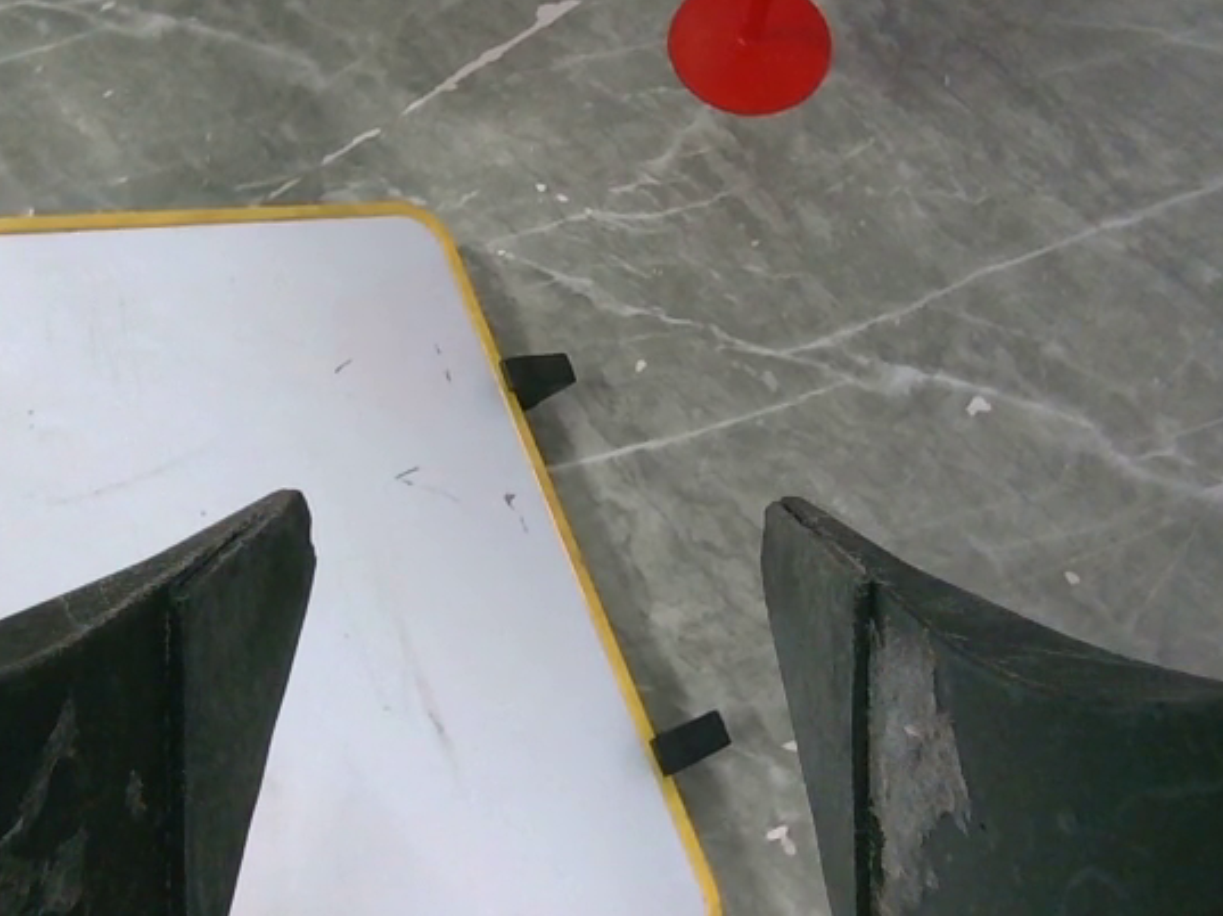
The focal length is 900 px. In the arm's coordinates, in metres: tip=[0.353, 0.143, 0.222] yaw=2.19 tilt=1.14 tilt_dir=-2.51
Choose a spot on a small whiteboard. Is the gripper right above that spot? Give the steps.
Small whiteboard: pixel (64, 393)
Going straight down, the gripper lands at: (575, 581)
Gap right in the image: about -0.152 m
Gap up in the image: about 0.050 m
Image right, in the arm's axes = (cos(yaw), sin(yaw)) = (cos(2.19), sin(2.19)) = (-0.580, 0.814)
Image up, in the arm's axes = (-sin(yaw), cos(yaw)) = (-0.814, -0.580)
Move = gap right * image right + gap up * image up = -0.152 * (-0.580, 0.814) + 0.050 * (-0.814, -0.580) = (0.047, -0.153) m
Target = tip + move = (0.353, 0.143) + (0.047, -0.153) = (0.400, -0.010) m
Distance to move = sqrt(0.047^2 + (-0.153)^2) = 0.160 m
Lined up (within 0.02 m)? 0.160 >= 0.02, so no
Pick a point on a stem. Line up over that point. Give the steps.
Stem: pixel (759, 10)
Going straight down, the gripper lands at: (575, 581)
Gap right in the image: about 0.078 m
Gap up in the image: about 0.243 m
Image right, in the arm's axes = (cos(yaw), sin(yaw)) = (cos(2.19), sin(2.19)) = (-0.580, 0.814)
Image up, in the arm's axes = (-sin(yaw), cos(yaw)) = (-0.814, -0.580)
Move = gap right * image right + gap up * image up = 0.078 * (-0.580, 0.814) + 0.243 * (-0.814, -0.580) = (-0.243, -0.077) m
Target = tip + move = (0.353, 0.143) + (-0.243, -0.077) = (0.110, 0.066) m
Distance to move = sqrt((-0.243)^2 + (-0.077)^2) = 0.255 m
Lined up already (within 0.02 m)? 0.255 >= 0.02, so no
